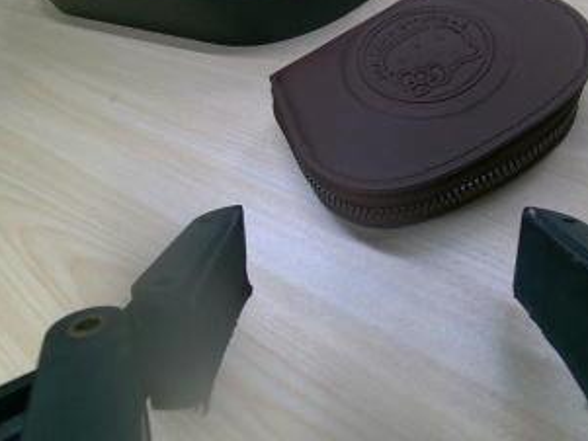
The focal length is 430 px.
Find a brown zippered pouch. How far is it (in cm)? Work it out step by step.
Location: (424, 106)
Opposite edges: (305, 176), (581, 17)
Apparent span = sqrt((581 - 305)**2 + (176 - 17)**2) = 319 px
Real span ~ 10.7 cm
Depth = focal length * real span / apparent span = 430 * 10.7 / 319 = 14.4 cm
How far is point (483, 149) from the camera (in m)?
0.127
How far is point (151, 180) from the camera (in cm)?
19.2
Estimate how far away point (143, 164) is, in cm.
19.9
